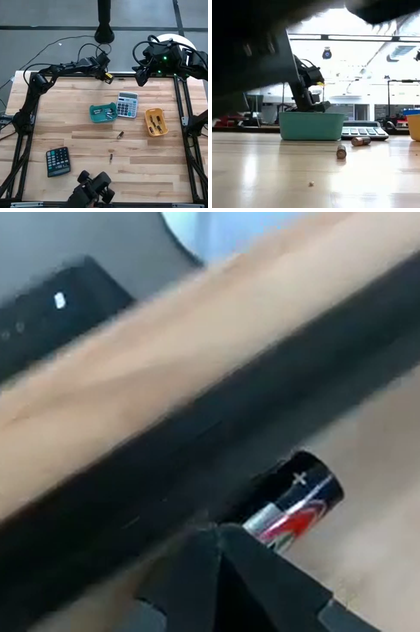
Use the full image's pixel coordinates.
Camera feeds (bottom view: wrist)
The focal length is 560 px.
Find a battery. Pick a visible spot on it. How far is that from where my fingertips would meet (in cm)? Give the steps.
Where the fingertips would meet: pixel (223, 556), depth ≈ 11.0 cm
Battery: pixel (293, 503), depth ≈ 10.0 cm
Forward = object depth − fingertip depth = 10.0 − 11.0 = -1.0 cm
Right of the fingertips ≈ 1.2 cm
Down from the fingertips ≈ -1.1 cm
Total distance = √(forward² + right² + down²) = √((-1.0)² + 1.2² + (-1.1)²) = 1.9 cm
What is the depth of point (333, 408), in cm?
10.3
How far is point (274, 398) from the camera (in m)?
0.095
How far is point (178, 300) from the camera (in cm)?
9.6
